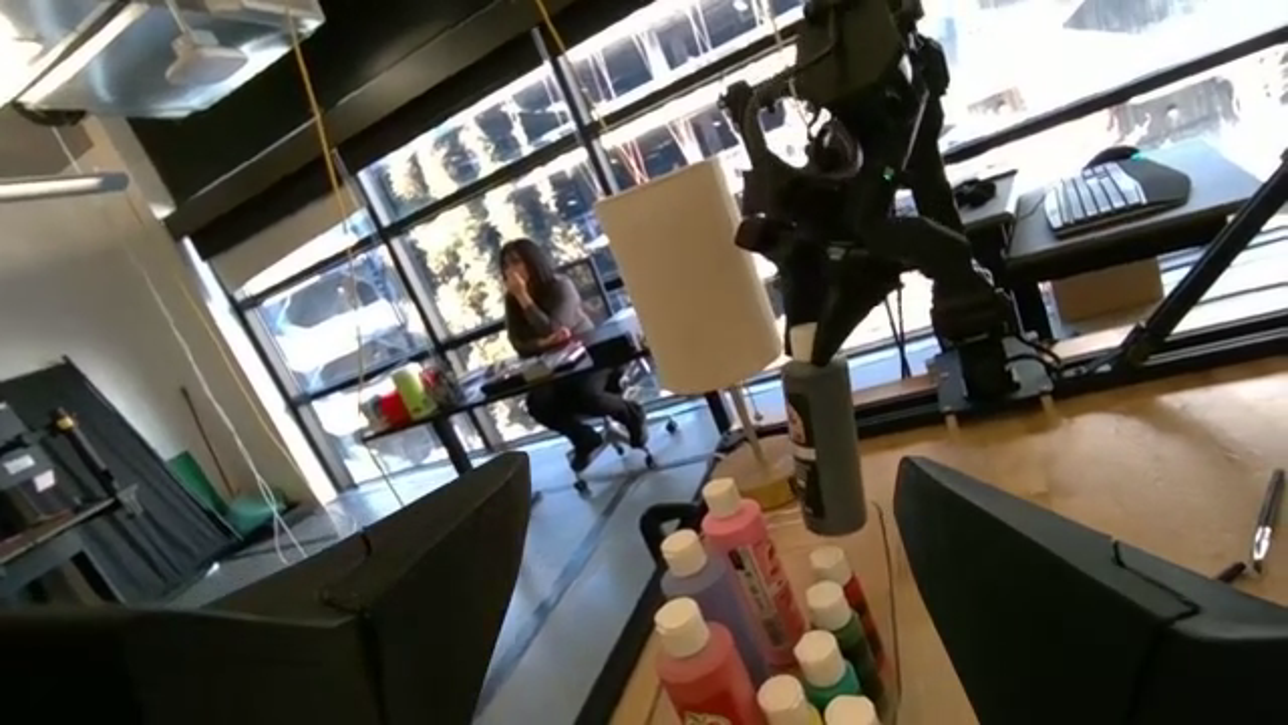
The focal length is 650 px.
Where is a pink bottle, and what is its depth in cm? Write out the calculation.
Pixel: (705, 675)
Edges: (665, 686), (736, 653)
Size in pixels = √((736 - 665)² + (686 - 653)²) = 78 px
Physical size ≈ 4.6 cm
Distance from the camera = focal length × physical size / size in pixels = 650 × 4.6 / 78 = 38.3 cm
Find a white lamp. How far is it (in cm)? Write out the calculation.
Pixel: (669, 222)
Edges: (654, 179), (779, 504)
Size in pixels = √((779 - 654)² + (504 - 179)²) = 348 px
Physical size ≈ 40.8 cm
Distance from the camera = focal length × physical size / size in pixels = 650 × 40.8 / 348 = 76.2 cm
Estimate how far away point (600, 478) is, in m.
3.466
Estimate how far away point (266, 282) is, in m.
4.368
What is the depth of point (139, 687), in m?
0.037
